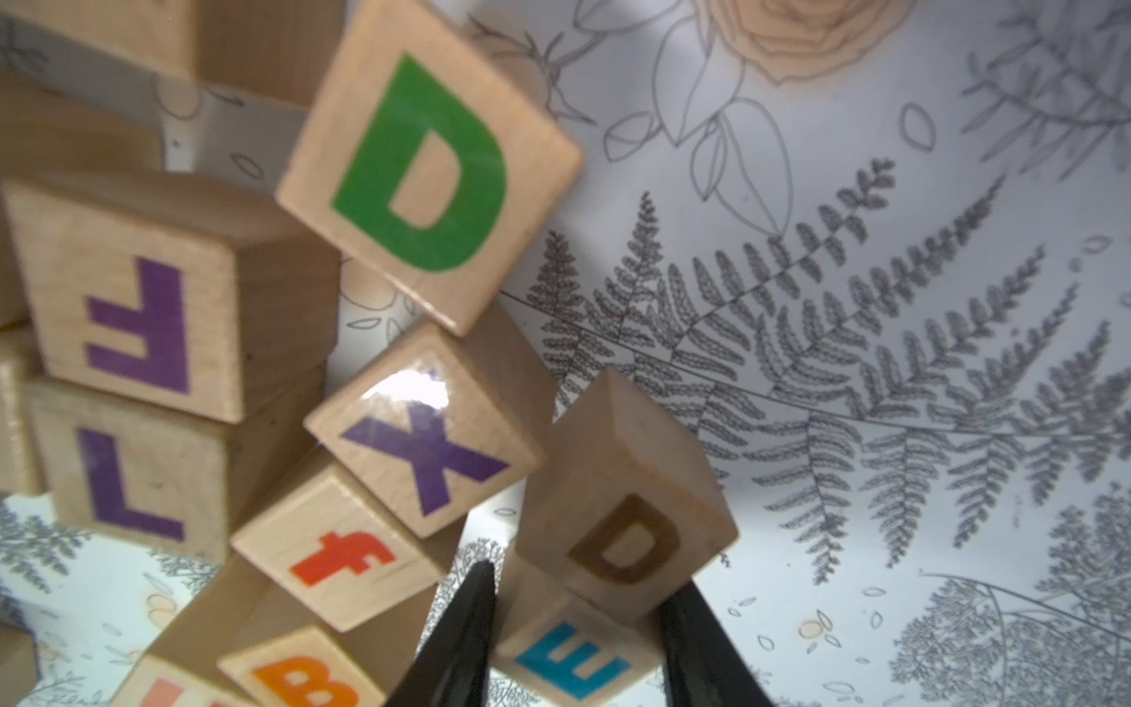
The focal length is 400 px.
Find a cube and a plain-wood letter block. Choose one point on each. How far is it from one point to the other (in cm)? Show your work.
Cube: pixel (433, 168), depth ≈ 4.9 cm
Plain-wood letter block: pixel (626, 514), depth ≈ 6.8 cm
Difference across the image ≈ 5.4 cm
Depth difference = 6.8 − 4.9 = 1.9 cm
Total distance = √(difference across the image² + depth difference²) = √(5.4² + 1.9²) = 5.7 cm
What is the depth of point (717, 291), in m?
0.084
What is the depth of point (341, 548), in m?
0.072
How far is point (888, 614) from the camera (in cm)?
12.0
